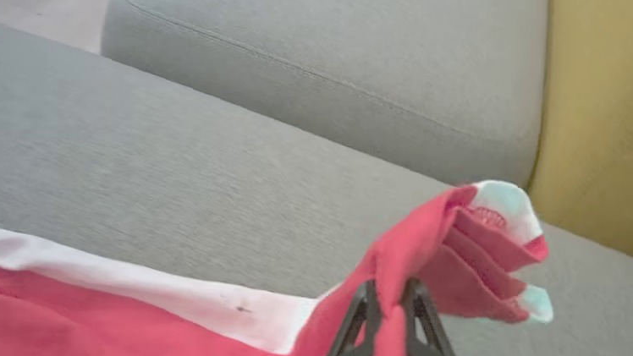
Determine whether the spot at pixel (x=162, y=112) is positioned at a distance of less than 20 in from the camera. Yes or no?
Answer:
yes
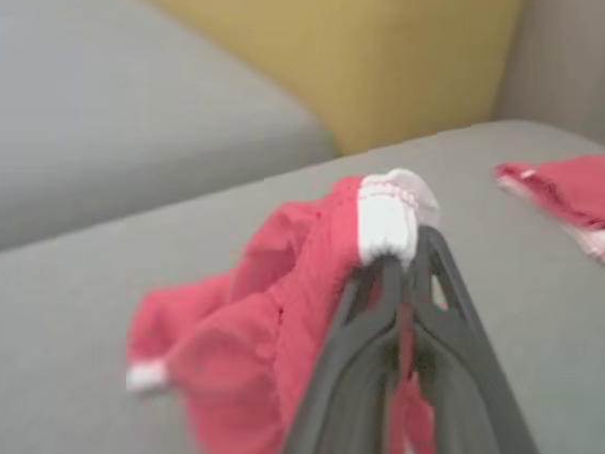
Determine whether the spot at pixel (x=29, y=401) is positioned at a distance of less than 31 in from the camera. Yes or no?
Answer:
yes
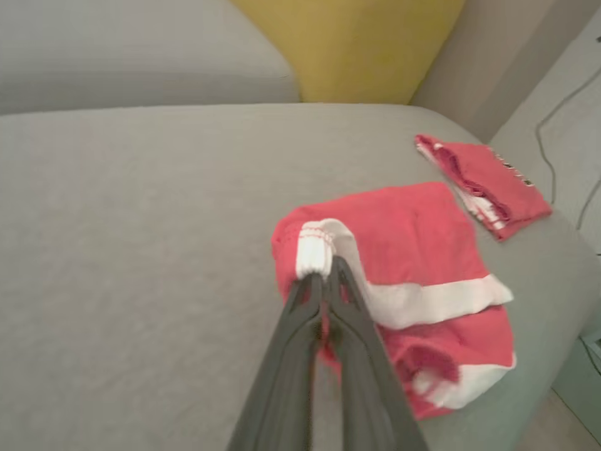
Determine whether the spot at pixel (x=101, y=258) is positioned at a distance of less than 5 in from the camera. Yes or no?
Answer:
no
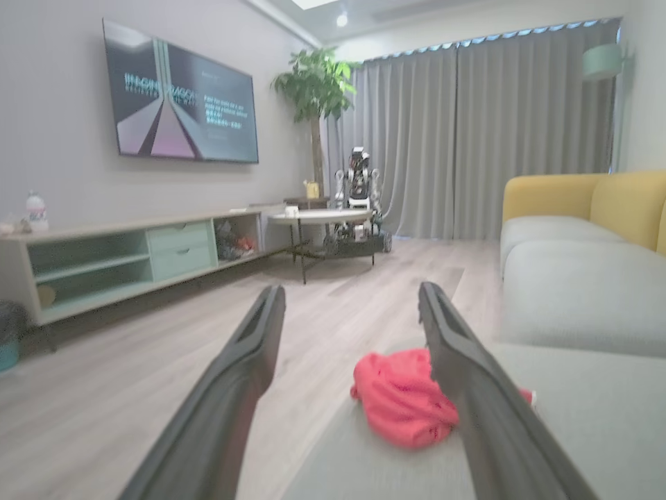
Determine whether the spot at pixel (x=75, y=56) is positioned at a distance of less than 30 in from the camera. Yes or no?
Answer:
no
